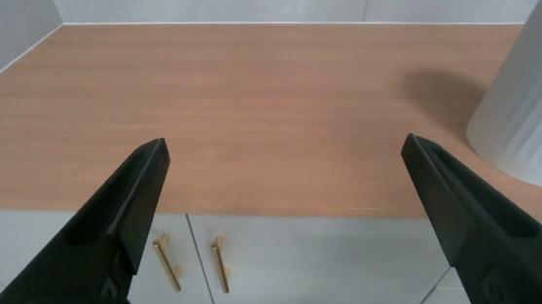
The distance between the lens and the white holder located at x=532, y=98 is 0.369 m.
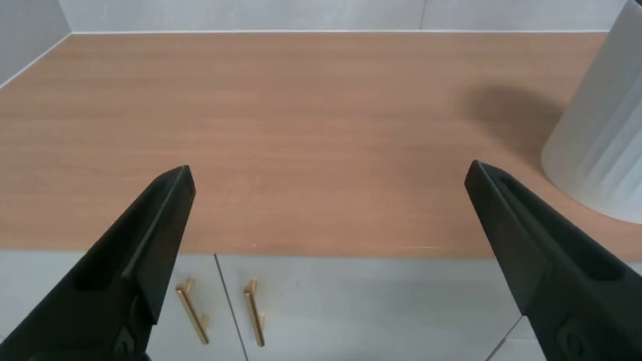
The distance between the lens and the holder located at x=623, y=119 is 0.371 m.
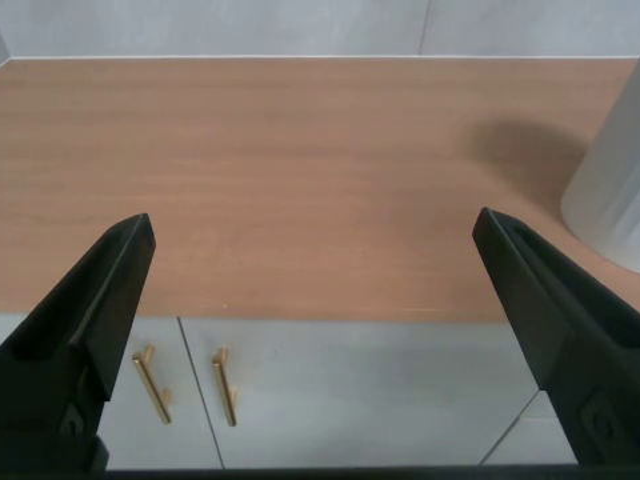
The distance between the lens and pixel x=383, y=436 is 0.637 m.
